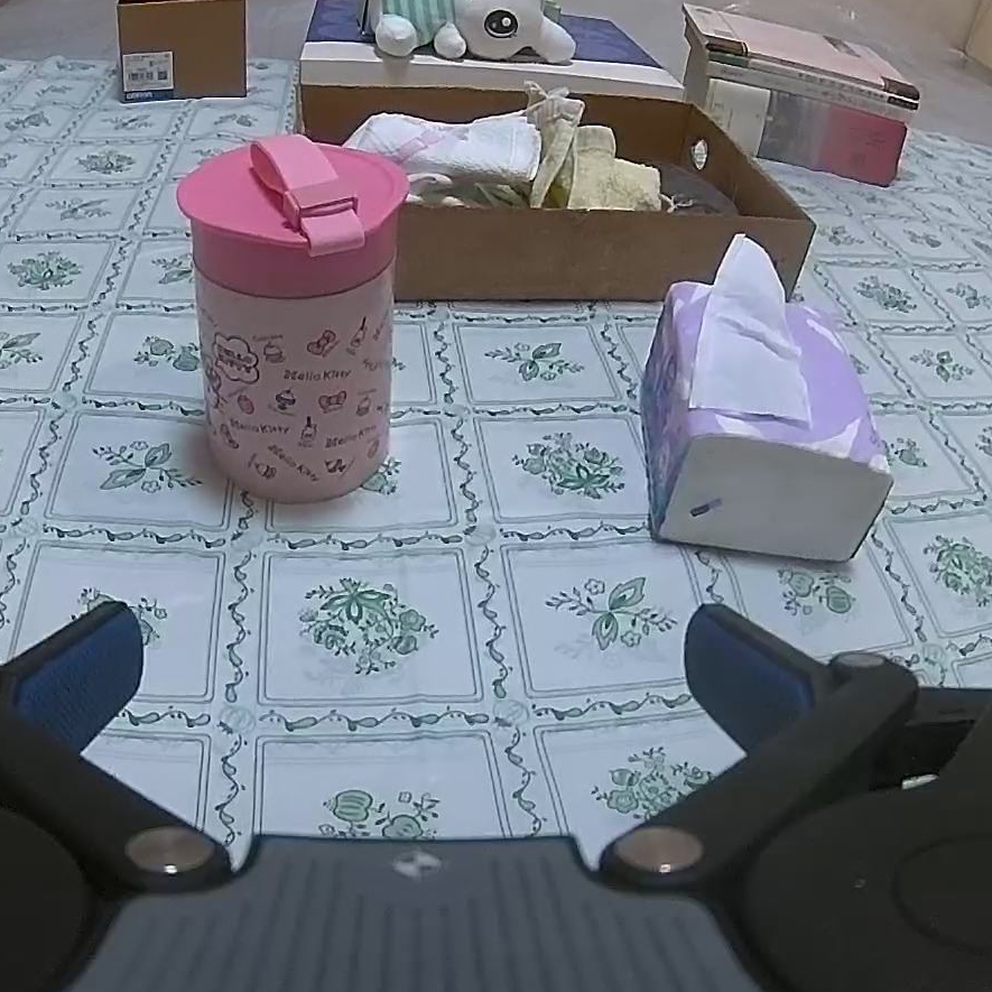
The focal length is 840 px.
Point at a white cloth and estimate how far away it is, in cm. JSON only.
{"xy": [490, 155], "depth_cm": 52.1}
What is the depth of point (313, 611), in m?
0.324
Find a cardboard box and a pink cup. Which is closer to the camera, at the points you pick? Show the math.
Cardboard box: pixel (178, 18), depth: about 69.5 cm
Pink cup: pixel (290, 221), depth: about 29.4 cm
Comparison: 29.4 < 69.5
Closer to the camera: pink cup
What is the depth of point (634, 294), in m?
0.514
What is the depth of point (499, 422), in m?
0.419
